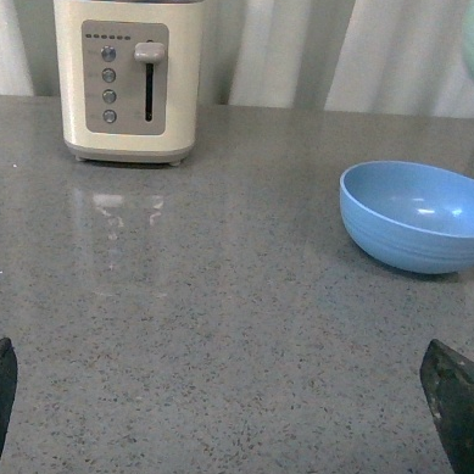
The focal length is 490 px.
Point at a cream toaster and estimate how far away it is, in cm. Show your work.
Position in the image: (127, 27)
Endpoints: (58, 64), (198, 70)
Apparent size = sqrt((198 - 58)^2 + (70 - 64)^2) = 140 px
Physical size ≈ 14.2 cm
Depth = focal length * physical size / apparent size = 490 * 14.2 / 140 = 49.7 cm
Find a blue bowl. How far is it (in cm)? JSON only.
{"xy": [414, 238], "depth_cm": 34.1}
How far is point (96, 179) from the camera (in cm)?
52.7
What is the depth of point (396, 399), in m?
0.278
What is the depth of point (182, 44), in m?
0.464
